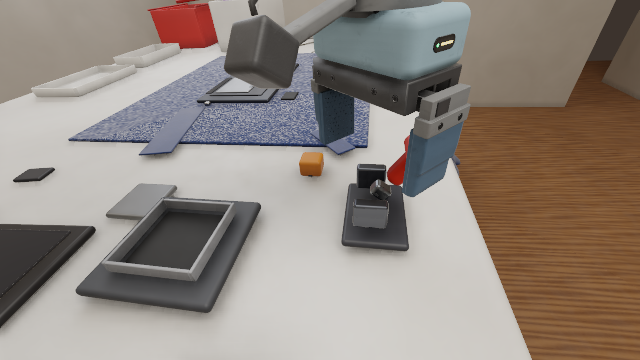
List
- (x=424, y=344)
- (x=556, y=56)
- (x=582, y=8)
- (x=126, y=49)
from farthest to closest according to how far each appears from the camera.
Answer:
(x=556, y=56) → (x=582, y=8) → (x=126, y=49) → (x=424, y=344)

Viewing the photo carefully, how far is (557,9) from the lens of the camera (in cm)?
179.4

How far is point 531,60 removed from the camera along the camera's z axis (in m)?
1.988

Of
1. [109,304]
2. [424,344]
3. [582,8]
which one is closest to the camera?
[424,344]

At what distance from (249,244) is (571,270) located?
1292 millimetres

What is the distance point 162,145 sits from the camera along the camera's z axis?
1.403ft

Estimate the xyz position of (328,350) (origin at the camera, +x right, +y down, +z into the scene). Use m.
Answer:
(0.006, 0.116, 0.186)

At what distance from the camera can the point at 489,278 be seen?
0.725ft

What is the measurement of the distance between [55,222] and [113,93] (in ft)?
1.716

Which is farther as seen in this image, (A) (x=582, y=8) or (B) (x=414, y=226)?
(A) (x=582, y=8)

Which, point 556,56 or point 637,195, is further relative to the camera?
point 556,56

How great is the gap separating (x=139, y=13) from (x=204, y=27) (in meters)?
0.974

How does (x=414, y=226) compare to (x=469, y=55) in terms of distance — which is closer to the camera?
(x=414, y=226)

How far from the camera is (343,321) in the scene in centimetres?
20.1

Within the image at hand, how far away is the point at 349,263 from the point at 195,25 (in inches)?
46.95

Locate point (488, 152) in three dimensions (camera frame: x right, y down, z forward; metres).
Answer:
(1.043, -0.170, 1.697)

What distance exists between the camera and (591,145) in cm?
168.3

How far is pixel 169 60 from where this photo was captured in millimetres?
976

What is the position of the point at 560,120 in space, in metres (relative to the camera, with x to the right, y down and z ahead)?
(1.724, -0.427, 1.965)

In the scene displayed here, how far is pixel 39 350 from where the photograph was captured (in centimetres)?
19.9

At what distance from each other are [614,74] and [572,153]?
4.904 ft

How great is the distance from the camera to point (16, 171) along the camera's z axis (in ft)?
1.349

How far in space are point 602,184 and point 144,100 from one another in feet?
6.559
